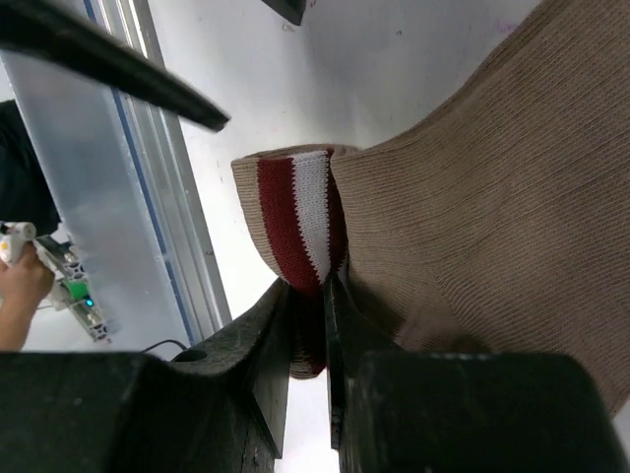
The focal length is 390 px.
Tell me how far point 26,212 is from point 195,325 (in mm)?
950

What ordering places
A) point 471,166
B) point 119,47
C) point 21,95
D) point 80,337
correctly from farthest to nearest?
point 80,337
point 21,95
point 471,166
point 119,47

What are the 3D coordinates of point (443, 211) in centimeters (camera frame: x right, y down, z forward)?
(3.2, -0.6, 10.4)

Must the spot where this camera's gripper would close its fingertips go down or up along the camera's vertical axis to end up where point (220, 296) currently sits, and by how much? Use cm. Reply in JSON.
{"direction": "down", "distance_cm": 2.3}

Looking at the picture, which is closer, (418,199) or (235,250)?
(418,199)

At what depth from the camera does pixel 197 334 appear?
0.320 metres

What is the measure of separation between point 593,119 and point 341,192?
2.66 inches

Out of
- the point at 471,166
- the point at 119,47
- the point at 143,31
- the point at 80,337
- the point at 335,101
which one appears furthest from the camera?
the point at 80,337

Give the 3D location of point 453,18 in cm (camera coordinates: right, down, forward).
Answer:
(3.2, -5.4, 9.5)

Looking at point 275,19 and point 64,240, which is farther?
point 64,240

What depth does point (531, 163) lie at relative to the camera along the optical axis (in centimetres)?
8.7

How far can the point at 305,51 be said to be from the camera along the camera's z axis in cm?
13.5

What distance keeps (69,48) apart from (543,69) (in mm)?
91

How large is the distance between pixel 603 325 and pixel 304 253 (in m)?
0.082

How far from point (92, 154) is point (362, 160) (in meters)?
0.362

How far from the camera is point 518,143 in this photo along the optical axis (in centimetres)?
8.8

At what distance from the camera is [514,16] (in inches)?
3.37

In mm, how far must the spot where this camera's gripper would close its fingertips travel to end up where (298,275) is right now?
22

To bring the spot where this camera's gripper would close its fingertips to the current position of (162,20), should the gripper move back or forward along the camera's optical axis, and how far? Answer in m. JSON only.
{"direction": "forward", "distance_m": 0.051}

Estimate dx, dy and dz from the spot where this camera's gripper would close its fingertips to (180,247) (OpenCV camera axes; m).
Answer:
(-0.098, -0.009, 0.132)

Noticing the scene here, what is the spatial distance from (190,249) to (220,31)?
0.498 ft

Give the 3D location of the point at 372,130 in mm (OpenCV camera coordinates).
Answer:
(16, -33, 124)

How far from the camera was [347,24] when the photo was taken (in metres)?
0.118

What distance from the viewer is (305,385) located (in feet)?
0.710

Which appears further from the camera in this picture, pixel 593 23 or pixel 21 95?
pixel 21 95

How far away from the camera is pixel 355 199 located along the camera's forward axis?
0.120 metres

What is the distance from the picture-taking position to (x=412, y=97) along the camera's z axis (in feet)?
0.361
